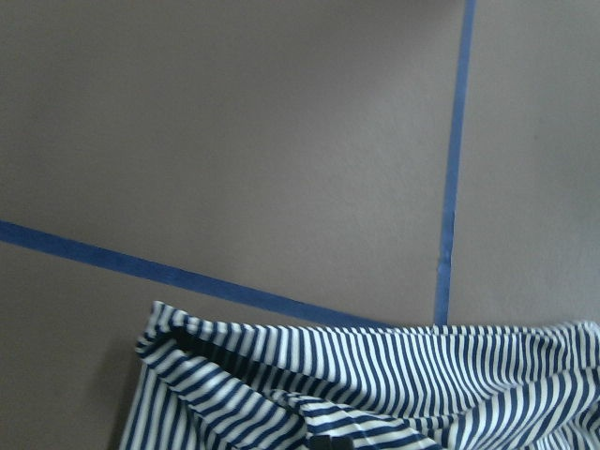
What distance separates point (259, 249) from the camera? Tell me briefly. 25.4 centimetres, roughly.
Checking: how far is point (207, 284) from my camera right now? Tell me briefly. That's 24.0 centimetres.
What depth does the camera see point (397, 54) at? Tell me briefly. Its depth is about 33.5 centimetres.
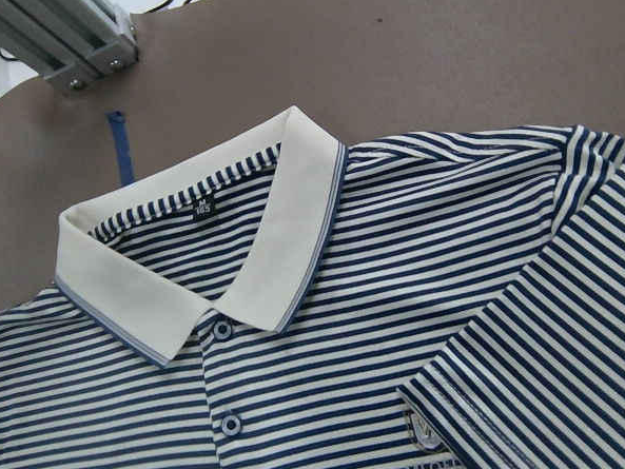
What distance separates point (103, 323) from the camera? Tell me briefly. 28.4 centimetres, roughly.
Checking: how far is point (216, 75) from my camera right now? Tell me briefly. That's 32.2 centimetres.
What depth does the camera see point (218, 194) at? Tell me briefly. Its depth is about 28.9 centimetres.
